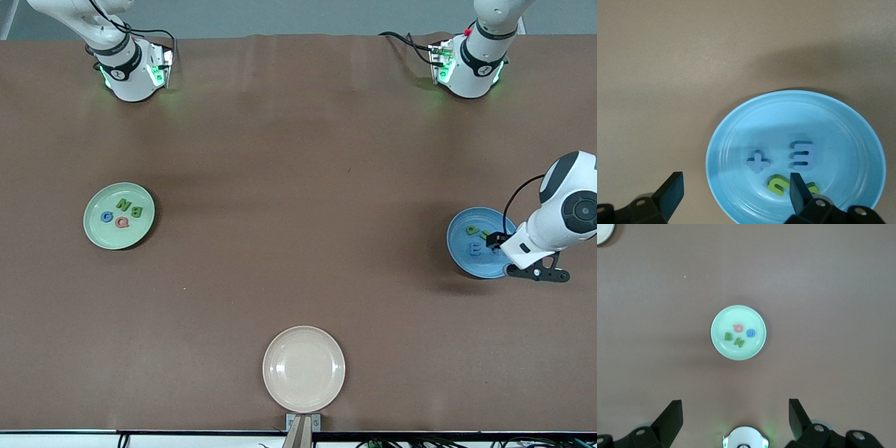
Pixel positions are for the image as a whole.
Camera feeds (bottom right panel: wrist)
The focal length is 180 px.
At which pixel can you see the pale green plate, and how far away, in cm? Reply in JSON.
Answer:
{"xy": [755, 347], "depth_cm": 67.0}

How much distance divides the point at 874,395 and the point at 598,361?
110.5 cm

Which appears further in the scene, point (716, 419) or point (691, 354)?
point (716, 419)

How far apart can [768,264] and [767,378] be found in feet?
1.374

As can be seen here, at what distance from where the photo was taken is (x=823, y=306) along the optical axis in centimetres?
64.0

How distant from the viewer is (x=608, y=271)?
2.149 feet

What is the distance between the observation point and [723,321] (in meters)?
0.662

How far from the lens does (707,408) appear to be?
29.01 inches

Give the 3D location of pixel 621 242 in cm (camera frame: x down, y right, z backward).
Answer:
(-33.3, -44.8, -63.4)

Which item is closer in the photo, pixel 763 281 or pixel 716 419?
pixel 763 281

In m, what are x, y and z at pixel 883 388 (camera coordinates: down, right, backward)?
(0.198, 0.518, -0.684)

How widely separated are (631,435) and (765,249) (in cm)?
63.8

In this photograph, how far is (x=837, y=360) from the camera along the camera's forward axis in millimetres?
673

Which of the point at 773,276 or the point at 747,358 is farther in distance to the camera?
the point at 747,358

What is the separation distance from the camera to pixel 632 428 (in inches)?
30.37

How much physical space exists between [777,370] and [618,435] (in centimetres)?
75.2

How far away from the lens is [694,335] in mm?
683

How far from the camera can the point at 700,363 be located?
0.703 metres
